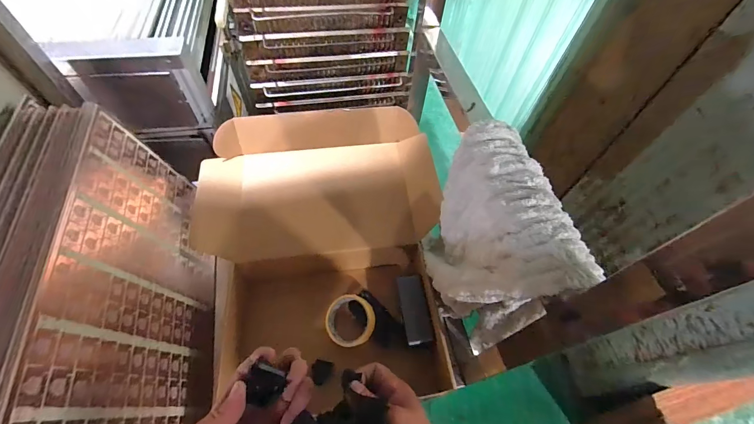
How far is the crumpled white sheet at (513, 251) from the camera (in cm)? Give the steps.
Edge pixels: (470, 125), (571, 294)
Actual span ≈ 25.8 cm
Span in pixels = sqrt((571 - 470)^2 + (294 - 125)^2) = 197 px
Focal length ≈ 320 px
Depth = focal length * actual span / span in pixels = 320 * 25.8 / 197 = 41.9 cm
